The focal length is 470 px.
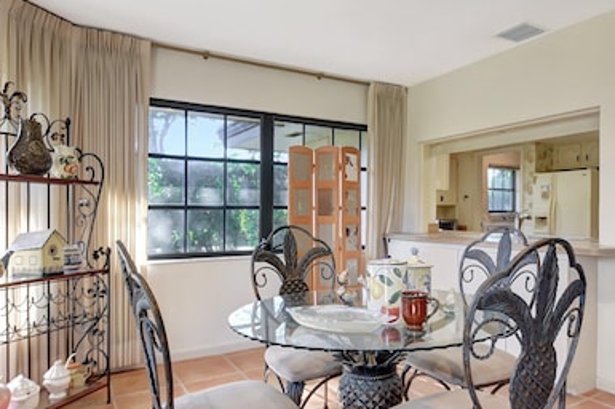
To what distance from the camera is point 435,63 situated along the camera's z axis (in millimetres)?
4093

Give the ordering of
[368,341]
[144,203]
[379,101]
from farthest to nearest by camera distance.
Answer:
[379,101] → [144,203] → [368,341]

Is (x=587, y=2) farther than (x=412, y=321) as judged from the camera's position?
Yes

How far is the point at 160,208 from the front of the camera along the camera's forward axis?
13.1ft

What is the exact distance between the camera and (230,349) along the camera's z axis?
13.5 ft

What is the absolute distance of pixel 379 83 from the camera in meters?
4.75

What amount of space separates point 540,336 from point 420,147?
11.9ft

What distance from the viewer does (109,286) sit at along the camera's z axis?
3336mm

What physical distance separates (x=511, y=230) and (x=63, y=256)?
2.66 metres

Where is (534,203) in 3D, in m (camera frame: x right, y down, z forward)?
(2.27, -0.01, 4.48)

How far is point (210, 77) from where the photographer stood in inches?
161

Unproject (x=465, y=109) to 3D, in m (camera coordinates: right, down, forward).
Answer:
(1.44, -0.86, 4.14)

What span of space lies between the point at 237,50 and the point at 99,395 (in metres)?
2.69

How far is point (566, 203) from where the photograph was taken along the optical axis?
14.0 ft

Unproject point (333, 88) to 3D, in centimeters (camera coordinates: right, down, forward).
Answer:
(27, -113, 463)

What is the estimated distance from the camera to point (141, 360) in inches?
149

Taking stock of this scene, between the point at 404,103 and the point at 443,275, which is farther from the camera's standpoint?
the point at 404,103

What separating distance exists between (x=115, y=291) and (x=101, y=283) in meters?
0.14

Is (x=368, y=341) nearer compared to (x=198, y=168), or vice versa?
(x=368, y=341)

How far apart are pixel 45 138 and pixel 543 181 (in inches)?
164

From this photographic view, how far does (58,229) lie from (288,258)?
167cm

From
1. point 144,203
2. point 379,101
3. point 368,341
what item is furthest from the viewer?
point 379,101

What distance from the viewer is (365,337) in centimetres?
168
